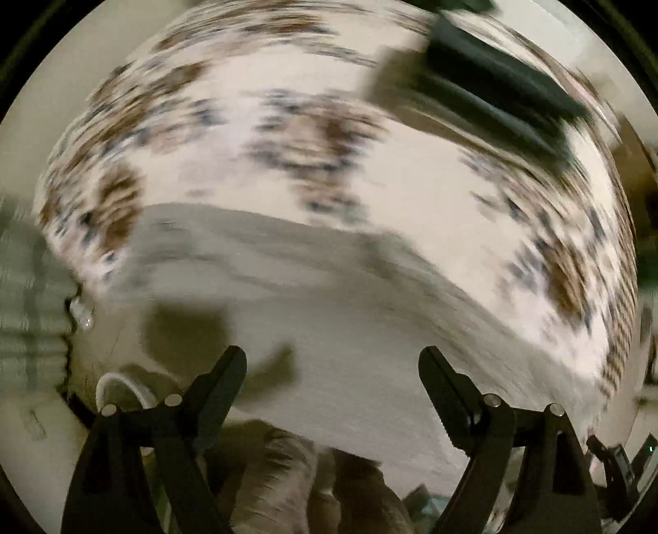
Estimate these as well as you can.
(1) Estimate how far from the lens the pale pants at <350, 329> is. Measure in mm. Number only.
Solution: 296
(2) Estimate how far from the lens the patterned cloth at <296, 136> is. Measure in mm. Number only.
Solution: 329
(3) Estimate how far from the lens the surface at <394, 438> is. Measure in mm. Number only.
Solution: 278
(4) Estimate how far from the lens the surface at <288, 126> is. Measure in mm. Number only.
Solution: 331
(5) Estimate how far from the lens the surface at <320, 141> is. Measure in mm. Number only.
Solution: 330
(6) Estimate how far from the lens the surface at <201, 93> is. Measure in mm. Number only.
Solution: 338
